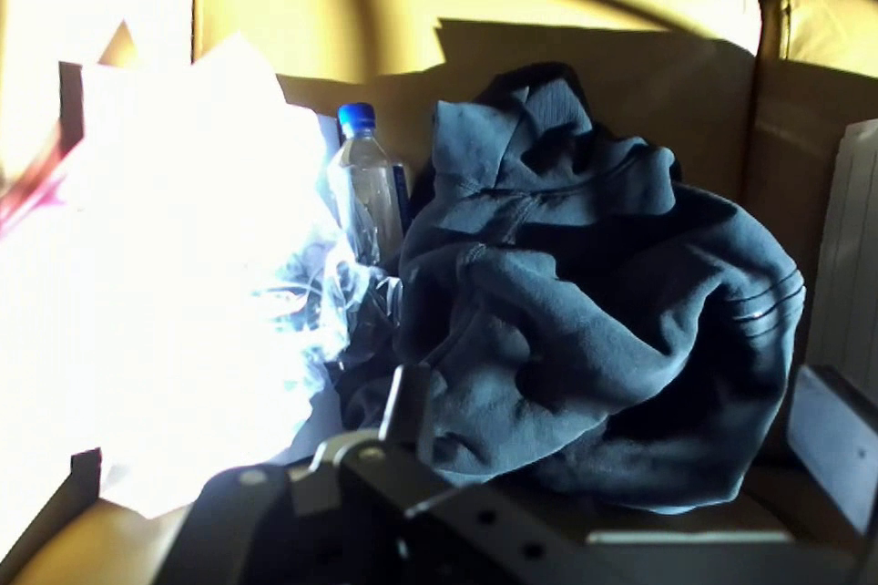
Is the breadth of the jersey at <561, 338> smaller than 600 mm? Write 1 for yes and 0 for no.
1

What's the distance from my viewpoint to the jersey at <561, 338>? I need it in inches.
Roughly 18.8 in

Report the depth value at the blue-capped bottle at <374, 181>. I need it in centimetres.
Roughly 61.2 cm

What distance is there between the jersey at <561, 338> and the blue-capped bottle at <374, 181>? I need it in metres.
Roughly 0.251 m

